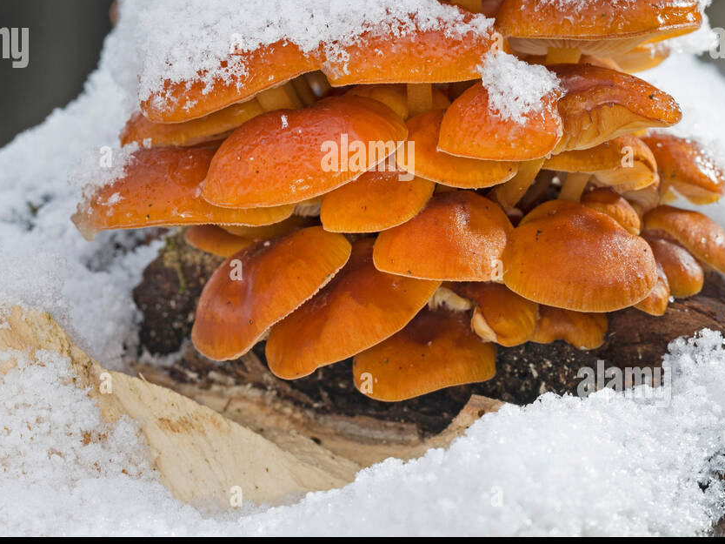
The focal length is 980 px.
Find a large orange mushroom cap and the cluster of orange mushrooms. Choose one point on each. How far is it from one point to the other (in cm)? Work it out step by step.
Large orange mushroom cap: at (162, 195), depth ~ 20.0 cm
Cluster of orange mushrooms: at (432, 180), depth ~ 19.5 cm
Difference across the image ~ 5.5 cm
Depth difference = 20.0 - 19.5 = 0.5 cm
Distance = sqrt(difference across the image**2 + depth difference**2) = sqrt(5.5**2 + 0.5**2) = 5.5 cm
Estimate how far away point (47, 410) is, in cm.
19.6
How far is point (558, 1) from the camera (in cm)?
18.5
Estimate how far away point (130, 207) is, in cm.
20.0
